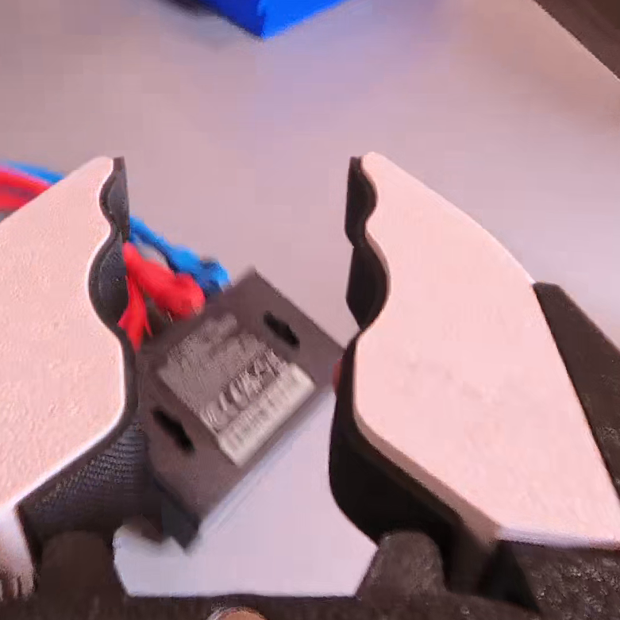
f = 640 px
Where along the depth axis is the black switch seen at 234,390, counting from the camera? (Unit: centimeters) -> 21.7 cm.
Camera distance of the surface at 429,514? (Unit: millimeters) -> 72 mm.
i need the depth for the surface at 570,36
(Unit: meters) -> 0.460 m.
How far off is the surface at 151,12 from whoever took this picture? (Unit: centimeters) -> 37.4 cm.
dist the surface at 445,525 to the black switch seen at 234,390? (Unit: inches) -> 6.0 in.
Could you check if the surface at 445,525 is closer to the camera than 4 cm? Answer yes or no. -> No.
